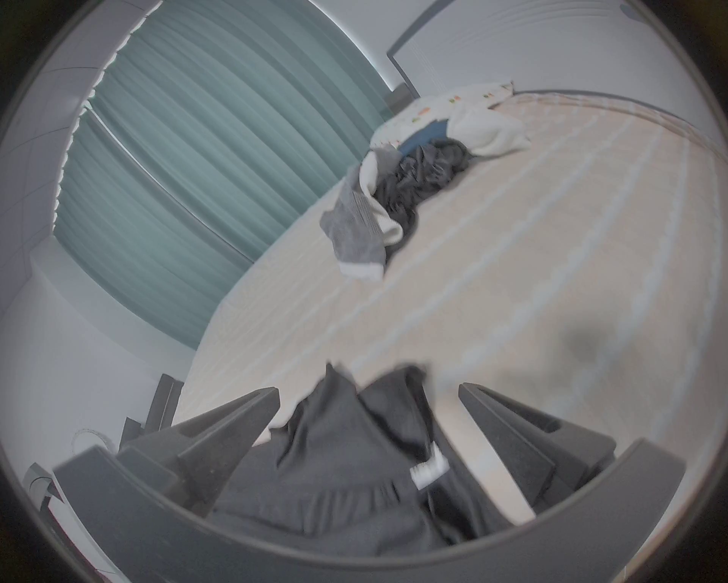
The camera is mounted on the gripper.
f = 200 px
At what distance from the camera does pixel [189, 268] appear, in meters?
~1.418 meters

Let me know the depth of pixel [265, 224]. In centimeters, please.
~141.8 centimeters

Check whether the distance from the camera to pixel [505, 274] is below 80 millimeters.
no

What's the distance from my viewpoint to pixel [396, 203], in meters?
~0.326 meters

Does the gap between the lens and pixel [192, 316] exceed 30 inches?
yes

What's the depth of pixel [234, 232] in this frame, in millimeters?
~1372 millimeters

